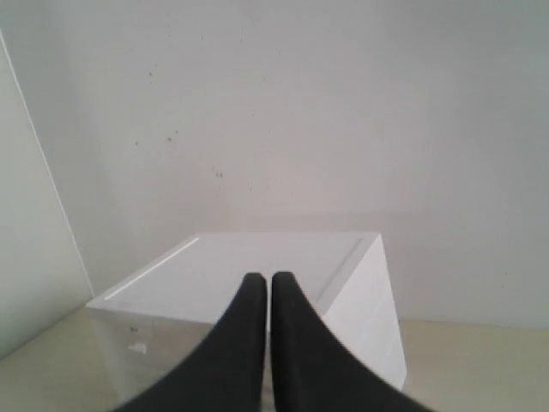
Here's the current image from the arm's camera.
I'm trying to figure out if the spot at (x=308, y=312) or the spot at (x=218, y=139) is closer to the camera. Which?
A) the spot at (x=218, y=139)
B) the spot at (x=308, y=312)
B)
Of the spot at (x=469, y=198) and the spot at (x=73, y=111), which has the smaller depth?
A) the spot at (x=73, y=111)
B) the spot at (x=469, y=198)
B)
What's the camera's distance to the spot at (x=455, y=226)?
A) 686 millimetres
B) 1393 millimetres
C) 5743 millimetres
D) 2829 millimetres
A)
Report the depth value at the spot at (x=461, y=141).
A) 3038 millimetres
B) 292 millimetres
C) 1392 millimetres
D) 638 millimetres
D)
